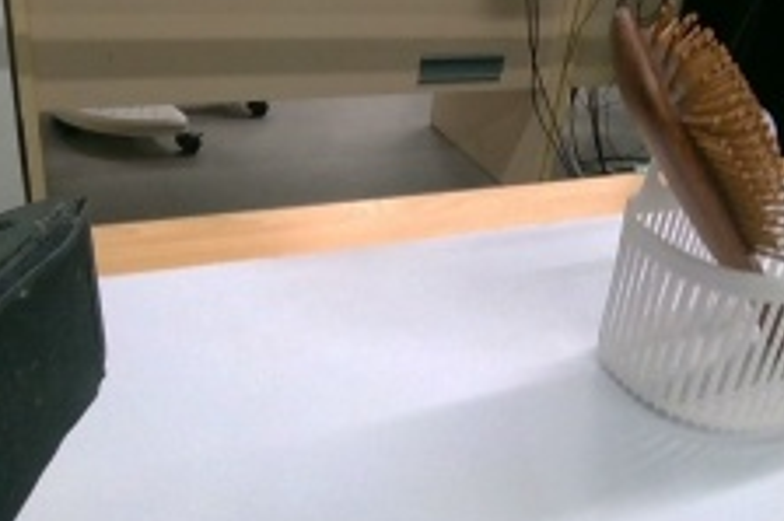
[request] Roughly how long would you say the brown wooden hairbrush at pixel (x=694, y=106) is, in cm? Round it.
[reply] 11 cm
